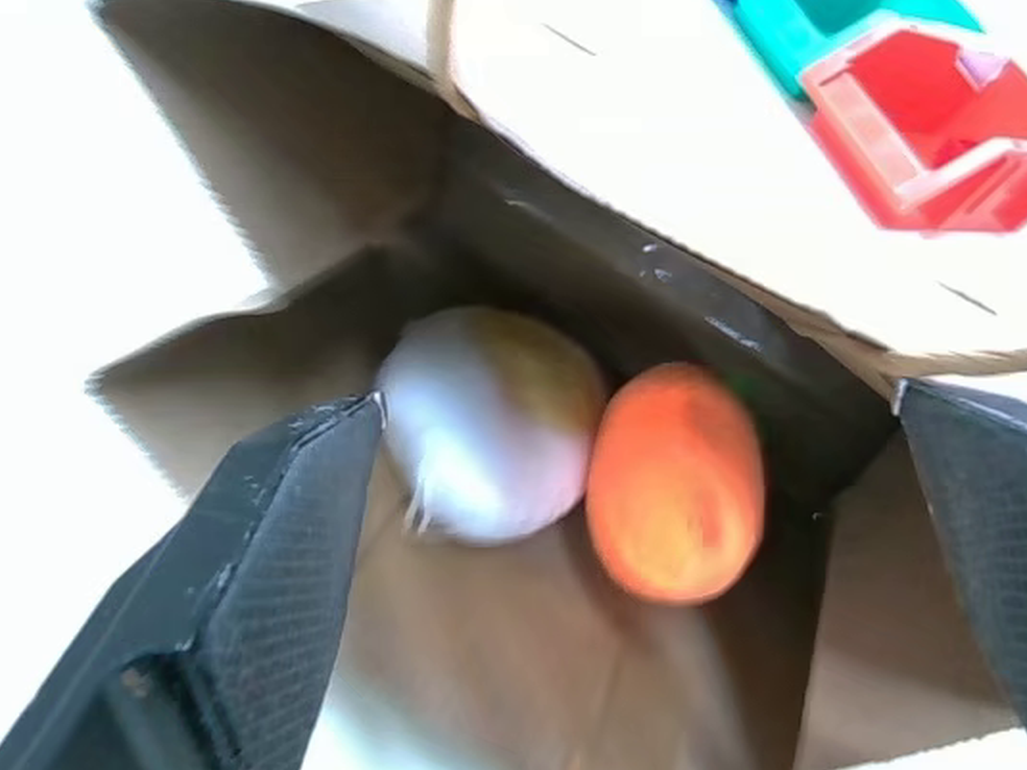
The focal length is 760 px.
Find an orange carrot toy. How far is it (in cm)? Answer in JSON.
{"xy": [676, 475], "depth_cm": 20.0}
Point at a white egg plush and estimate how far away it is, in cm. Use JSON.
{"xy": [500, 361], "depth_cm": 21.9}
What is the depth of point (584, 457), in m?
0.218
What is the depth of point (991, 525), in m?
0.079
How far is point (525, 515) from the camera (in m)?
0.206
